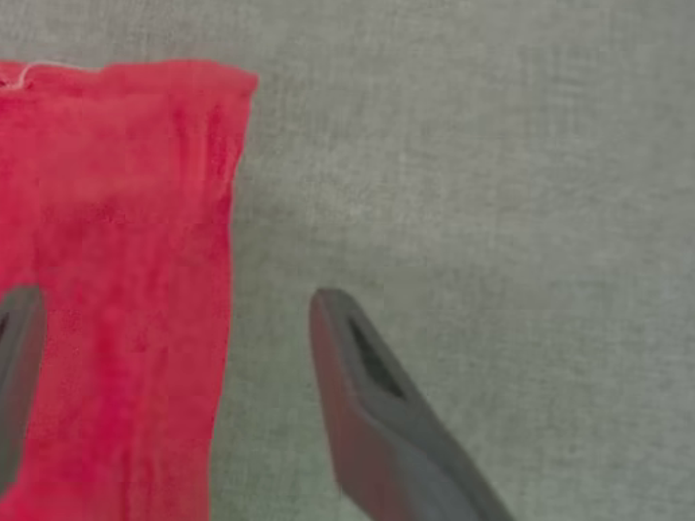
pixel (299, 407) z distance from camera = 6.6 in.
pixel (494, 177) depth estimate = 7.8 in.
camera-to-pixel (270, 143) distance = 7.0 in.
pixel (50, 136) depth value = 6.0 in.
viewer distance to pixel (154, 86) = 6.5 in.
